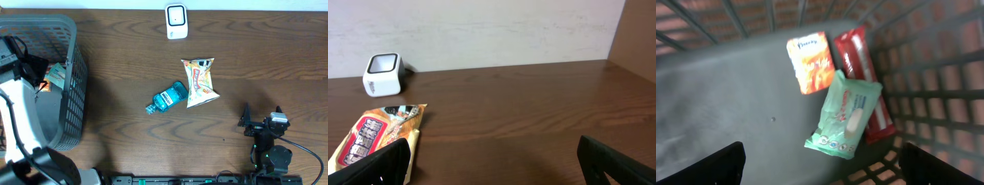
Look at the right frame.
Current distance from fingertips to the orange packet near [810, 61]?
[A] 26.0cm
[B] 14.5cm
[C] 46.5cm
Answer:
B
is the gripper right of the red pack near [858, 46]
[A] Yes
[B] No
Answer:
B
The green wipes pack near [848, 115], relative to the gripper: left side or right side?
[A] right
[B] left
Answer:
A
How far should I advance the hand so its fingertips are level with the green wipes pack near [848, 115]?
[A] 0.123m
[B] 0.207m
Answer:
A
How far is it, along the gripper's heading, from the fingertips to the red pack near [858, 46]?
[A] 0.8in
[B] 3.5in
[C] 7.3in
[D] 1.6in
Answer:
C
